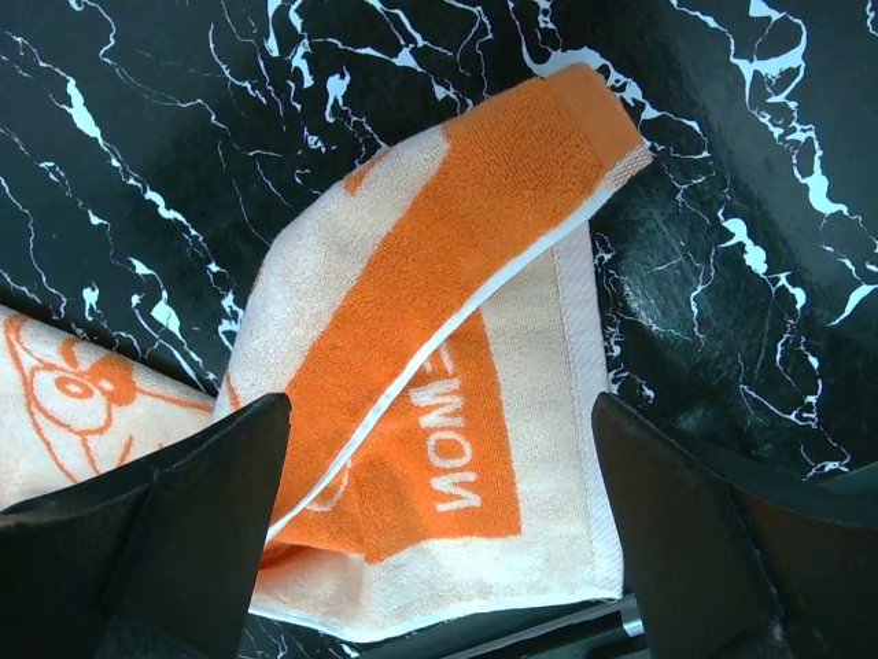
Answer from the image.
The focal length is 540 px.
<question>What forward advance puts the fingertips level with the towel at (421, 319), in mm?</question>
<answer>Estimated 82 mm.</answer>
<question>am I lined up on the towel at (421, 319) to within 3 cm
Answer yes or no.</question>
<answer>No</answer>
